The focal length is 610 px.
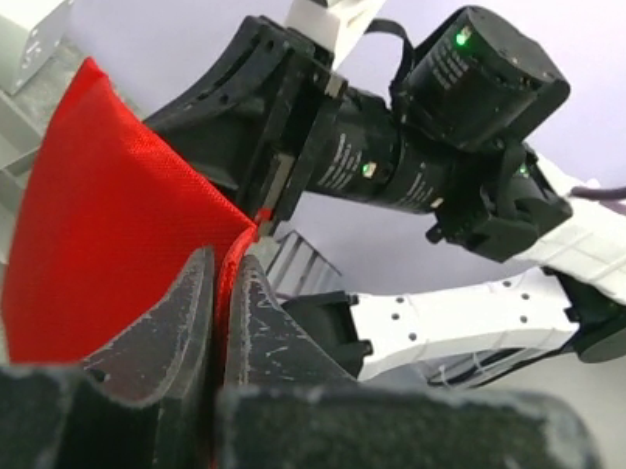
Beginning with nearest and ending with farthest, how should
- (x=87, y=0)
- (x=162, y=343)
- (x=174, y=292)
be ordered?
(x=162, y=343) < (x=174, y=292) < (x=87, y=0)

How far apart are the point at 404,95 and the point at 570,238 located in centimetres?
18.6

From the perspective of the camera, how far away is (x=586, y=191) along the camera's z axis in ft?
1.409

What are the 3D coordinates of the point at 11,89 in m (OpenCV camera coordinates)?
(-0.313, -0.150, 0.596)

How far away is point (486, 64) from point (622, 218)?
248 mm

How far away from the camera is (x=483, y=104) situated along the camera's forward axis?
0.988 ft

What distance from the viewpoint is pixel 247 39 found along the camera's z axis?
11.34 inches

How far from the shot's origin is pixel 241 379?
7.7 centimetres

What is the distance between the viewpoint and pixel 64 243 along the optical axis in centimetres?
18.1

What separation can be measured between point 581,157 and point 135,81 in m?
0.560

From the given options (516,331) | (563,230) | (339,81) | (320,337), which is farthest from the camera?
(516,331)

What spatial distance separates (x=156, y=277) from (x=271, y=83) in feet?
0.473

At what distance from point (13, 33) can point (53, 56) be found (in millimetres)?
148

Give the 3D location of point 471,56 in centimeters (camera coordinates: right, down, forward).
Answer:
(7.5, -8.5, 29.2)

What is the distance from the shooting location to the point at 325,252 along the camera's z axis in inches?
33.65

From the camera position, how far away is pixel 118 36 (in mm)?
758

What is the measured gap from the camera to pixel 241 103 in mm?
275

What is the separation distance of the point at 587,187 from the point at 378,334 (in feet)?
0.648

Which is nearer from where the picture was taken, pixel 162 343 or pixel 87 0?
pixel 162 343

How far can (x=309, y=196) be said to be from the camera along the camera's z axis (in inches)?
32.20

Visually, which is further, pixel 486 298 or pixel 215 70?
pixel 486 298

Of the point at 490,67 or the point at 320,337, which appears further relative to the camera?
the point at 320,337

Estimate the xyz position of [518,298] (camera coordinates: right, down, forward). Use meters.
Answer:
(0.179, 0.056, 0.558)
